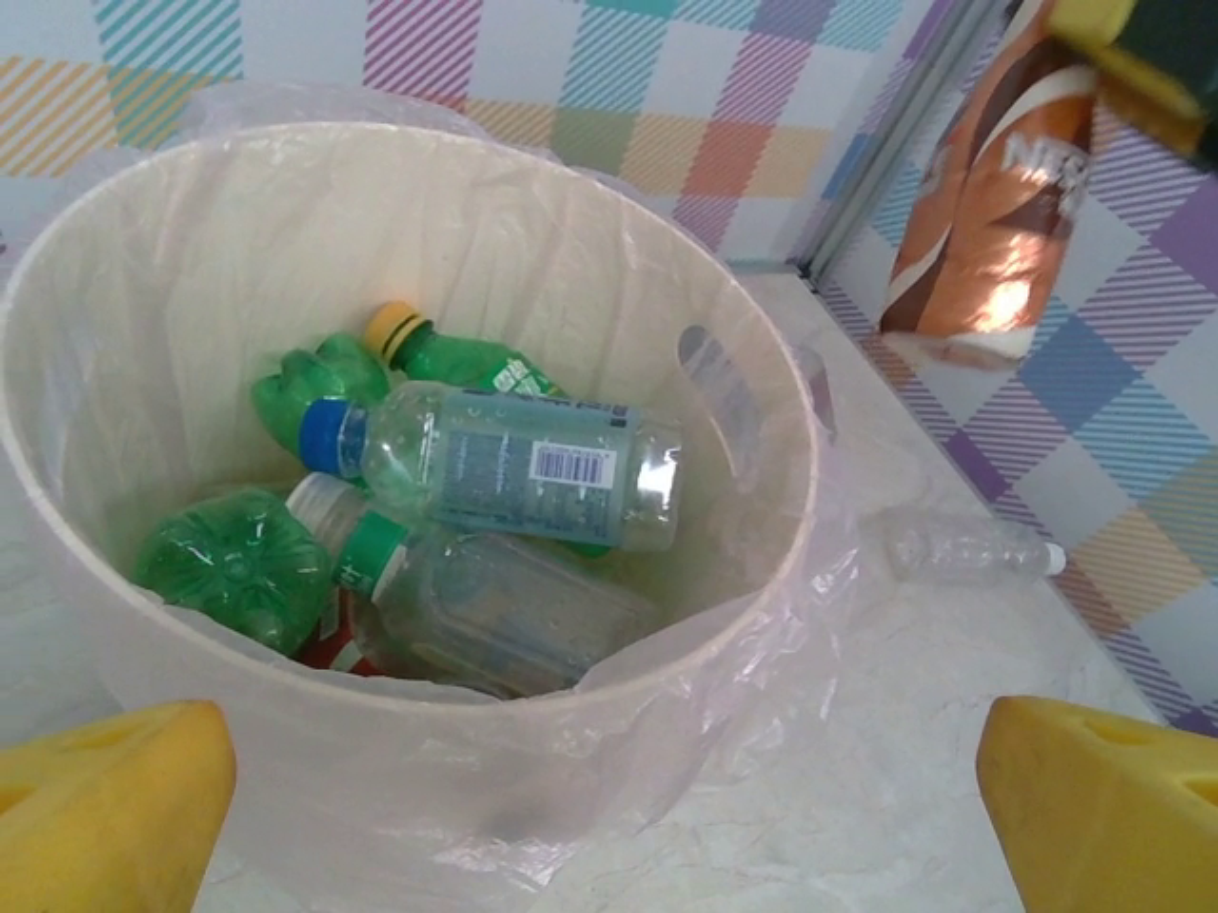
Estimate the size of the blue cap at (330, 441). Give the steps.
Physical span ≈ 3.1 cm
Edges: (328, 471), (334, 399)
Span in pixels = √((334 − 328)² + (471 − 399)²) = 72 px
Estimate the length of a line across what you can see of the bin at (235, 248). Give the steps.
Physical span ≈ 26.1 cm
Edges: (104, 677), (729, 274)
Span in pixels = √((729 − 104)² + (677 − 274)²) = 744 px
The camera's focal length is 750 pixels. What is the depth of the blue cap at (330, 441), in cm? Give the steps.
Depth = focal length × physical span ÷ span in pixels = 750 × 3.1 ÷ 72 = 32.3 cm
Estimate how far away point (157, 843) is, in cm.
7.9
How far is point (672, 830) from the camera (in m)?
0.460
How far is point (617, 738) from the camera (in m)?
0.177
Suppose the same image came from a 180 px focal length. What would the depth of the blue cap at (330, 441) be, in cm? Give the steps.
Depth = focal length × physical span ÷ span in pixels = 180 × 3.1 ÷ 72 = 7.8 cm
